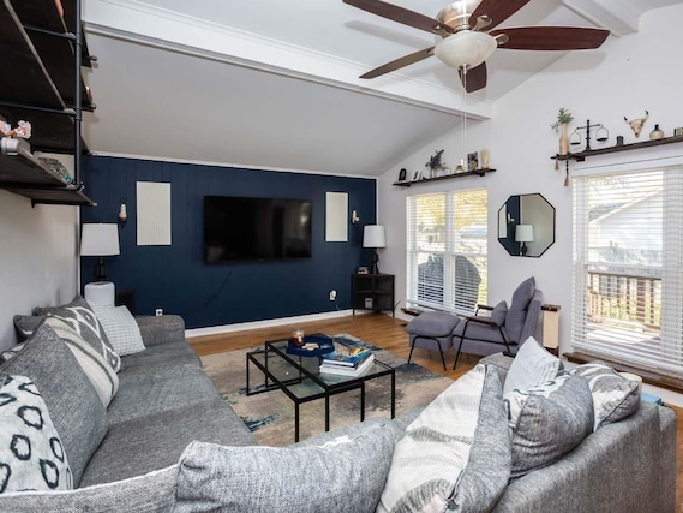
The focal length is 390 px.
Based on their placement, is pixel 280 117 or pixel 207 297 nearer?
pixel 280 117

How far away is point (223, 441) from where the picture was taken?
166 centimetres

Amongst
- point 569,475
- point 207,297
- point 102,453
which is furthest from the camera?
point 207,297

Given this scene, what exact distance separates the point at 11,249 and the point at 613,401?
3000mm

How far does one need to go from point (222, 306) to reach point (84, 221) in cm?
188

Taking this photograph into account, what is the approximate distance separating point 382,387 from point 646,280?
2450 mm

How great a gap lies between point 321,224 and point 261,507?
5.37 meters

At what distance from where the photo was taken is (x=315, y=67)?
333cm

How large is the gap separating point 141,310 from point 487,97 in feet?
15.9

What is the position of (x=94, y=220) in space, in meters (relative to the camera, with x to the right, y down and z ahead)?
(-2.87, -0.42, 4.66)

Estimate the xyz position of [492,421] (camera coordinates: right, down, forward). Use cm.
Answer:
(44, 47, 110)

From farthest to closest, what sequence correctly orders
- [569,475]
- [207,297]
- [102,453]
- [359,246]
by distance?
[359,246], [207,297], [102,453], [569,475]

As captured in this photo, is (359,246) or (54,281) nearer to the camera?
(54,281)

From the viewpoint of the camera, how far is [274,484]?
793 millimetres

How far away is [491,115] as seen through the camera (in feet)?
14.7

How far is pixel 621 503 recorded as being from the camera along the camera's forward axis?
129cm

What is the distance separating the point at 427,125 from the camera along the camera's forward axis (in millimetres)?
4891

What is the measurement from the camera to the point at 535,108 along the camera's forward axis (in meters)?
4.00

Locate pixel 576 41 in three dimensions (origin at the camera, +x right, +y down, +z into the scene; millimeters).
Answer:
(1289, -1175, 2071)

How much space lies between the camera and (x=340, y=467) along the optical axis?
2.89 ft

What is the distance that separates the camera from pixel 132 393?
2196 millimetres

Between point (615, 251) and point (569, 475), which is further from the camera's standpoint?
point (615, 251)

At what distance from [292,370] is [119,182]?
11.2 ft
